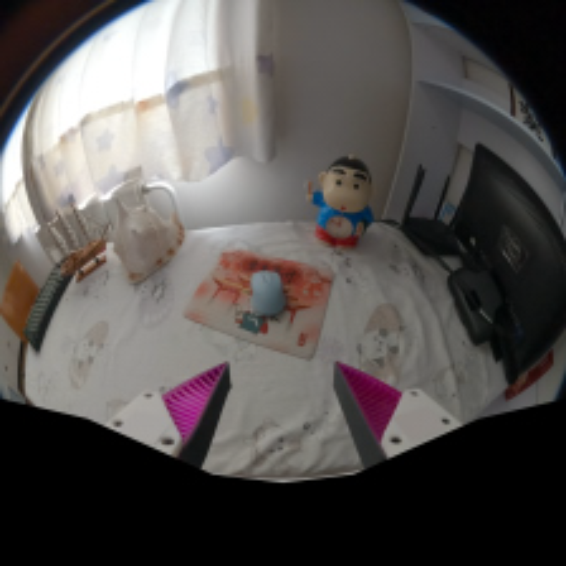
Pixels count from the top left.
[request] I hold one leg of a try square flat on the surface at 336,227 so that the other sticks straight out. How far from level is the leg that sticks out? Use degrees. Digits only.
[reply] 5
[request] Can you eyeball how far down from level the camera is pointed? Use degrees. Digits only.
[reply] 52
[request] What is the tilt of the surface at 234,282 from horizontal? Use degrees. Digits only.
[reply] 1
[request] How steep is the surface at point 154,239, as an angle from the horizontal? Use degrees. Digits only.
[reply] 86
